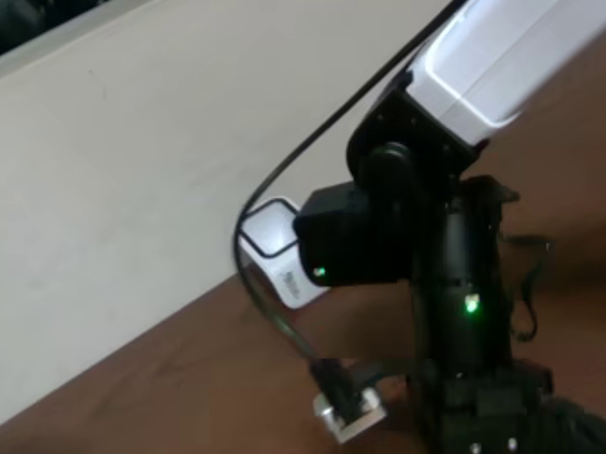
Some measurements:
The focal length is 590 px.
What's the camera's distance to the surface at (523, 118) (inches)? Answer in JSON.
Answer: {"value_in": 34.1}
From this vantage point, how far off is the surface at (282, 209) (inches)? Answer in JSON.
Answer: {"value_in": 27.8}
Which sits further from the lens, the surface at (305, 345) or the surface at (522, 449)? Answer in JSON.
Answer: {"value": "surface at (305, 345)"}
